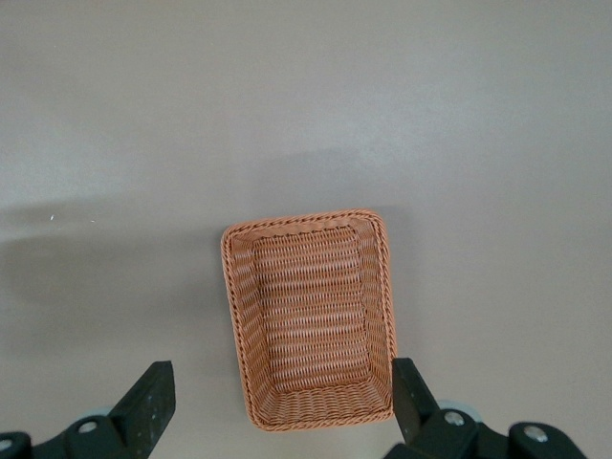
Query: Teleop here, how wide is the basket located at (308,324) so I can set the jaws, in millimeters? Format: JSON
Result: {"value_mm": 238}
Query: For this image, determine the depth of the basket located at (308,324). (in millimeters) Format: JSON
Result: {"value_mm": 612}
